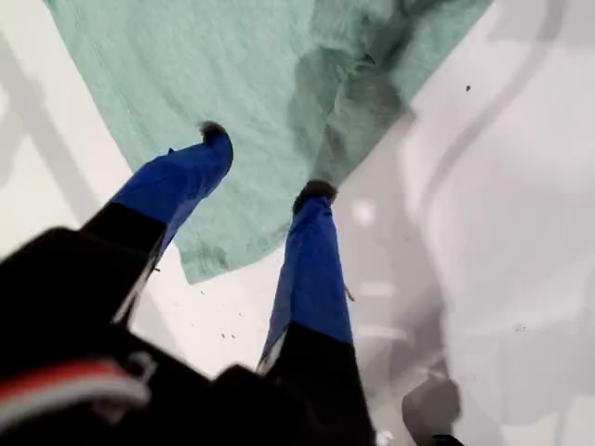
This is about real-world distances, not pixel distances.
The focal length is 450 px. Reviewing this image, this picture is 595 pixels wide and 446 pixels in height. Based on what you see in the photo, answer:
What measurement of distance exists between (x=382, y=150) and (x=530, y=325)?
0.136 m

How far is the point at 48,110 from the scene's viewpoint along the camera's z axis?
0.340 m

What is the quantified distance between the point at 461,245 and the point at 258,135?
13.7 centimetres

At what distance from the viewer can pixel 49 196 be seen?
14.57 inches

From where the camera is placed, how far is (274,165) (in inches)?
10.89

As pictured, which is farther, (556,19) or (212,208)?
(212,208)

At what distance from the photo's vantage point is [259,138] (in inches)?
10.73

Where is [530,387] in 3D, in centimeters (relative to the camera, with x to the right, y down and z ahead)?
(14.7, 10.3, 28.7)

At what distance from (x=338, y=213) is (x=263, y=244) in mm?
57

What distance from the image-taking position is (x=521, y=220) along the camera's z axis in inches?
9.95

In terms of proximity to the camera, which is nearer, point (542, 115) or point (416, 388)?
point (542, 115)

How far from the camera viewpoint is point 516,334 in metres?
0.277

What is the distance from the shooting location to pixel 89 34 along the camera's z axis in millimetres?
303

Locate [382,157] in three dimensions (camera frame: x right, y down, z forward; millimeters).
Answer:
(51, -39, 267)

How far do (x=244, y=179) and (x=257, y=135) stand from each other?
32 millimetres

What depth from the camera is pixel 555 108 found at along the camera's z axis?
0.746 feet
